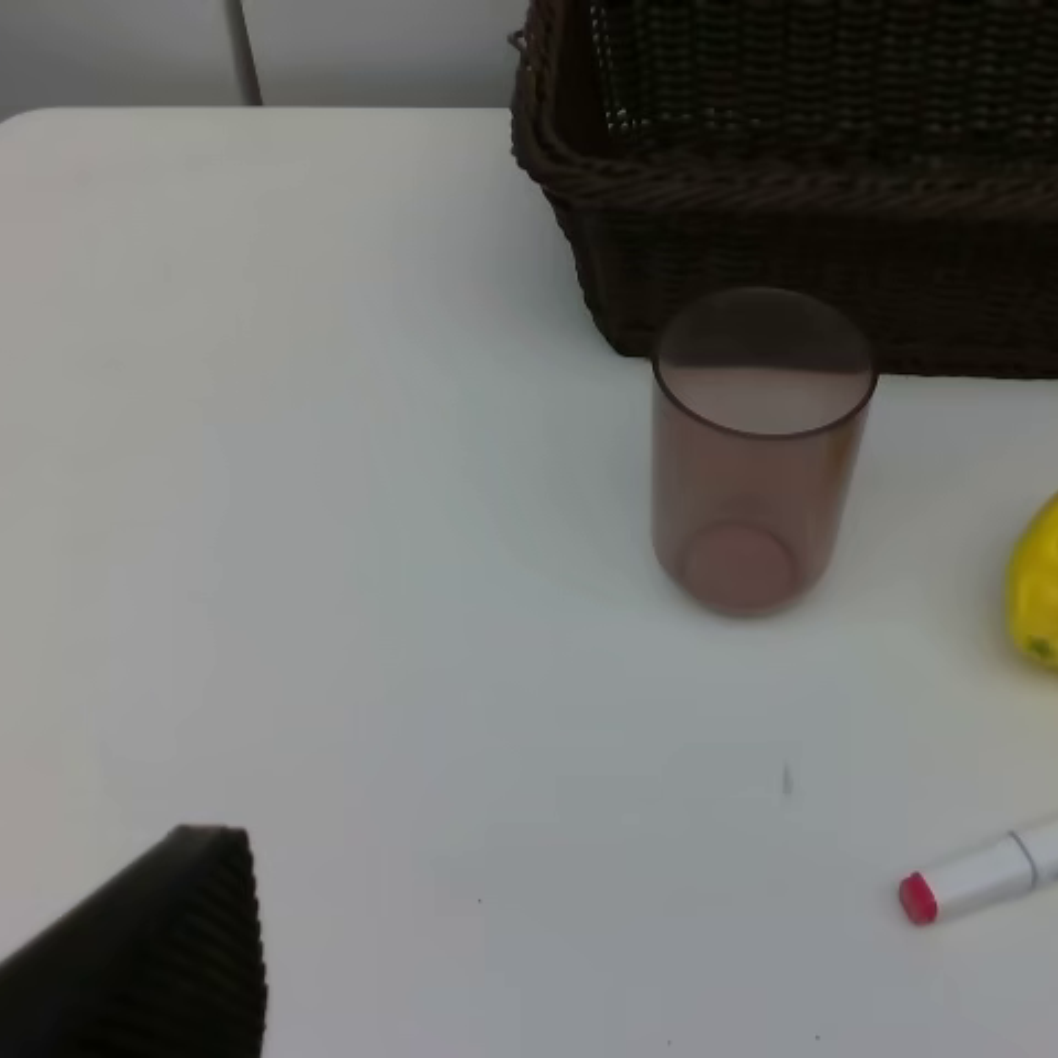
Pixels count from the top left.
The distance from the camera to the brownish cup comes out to 38.2 cm.
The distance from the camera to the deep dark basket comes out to 46.9 cm.
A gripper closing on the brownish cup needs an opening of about 6.2 cm.
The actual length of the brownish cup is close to 10.9 cm.
